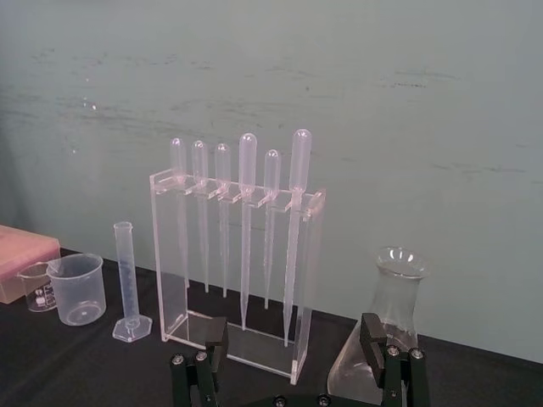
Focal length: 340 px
| distance from camera to pixel (92, 245) | 92.4 centimetres |
| pixel (113, 320) distance to camera | 39.5 centimetres |
| farther item, pixel (450, 181) vs pixel (204, 122) | pixel (204, 122) |
